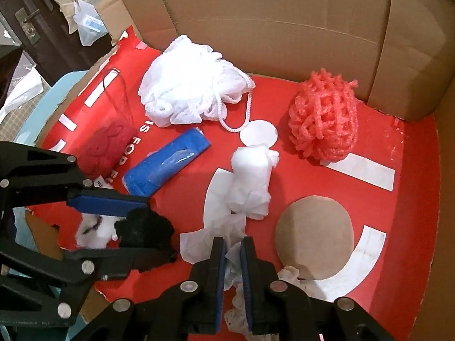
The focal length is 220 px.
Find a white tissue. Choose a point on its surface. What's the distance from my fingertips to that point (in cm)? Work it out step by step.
Where the fingertips would meet: pixel (232, 248), depth ~ 12.9 cm
White tissue: pixel (251, 163), depth ~ 14.3 cm
Forward = object depth - fingertip depth = 14.3 - 12.9 = 1.4 cm
Right of the fingertips ~ 1.2 cm
Down from the fingertips ~ -5.3 cm
Total distance = sqrt(forward**2 + right**2 + down**2) = sqrt(1.4**2 + 1.2**2 + (-5.3)**2) = 5.6 cm
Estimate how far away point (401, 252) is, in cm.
11.1
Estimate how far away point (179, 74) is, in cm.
14.2
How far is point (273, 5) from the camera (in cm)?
12.9
